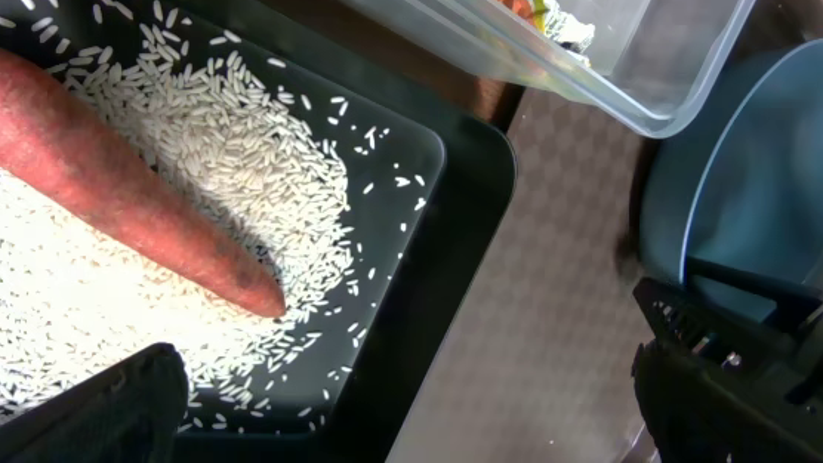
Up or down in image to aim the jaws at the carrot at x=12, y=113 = Up.
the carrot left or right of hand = Left.
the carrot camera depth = 12.6 cm.
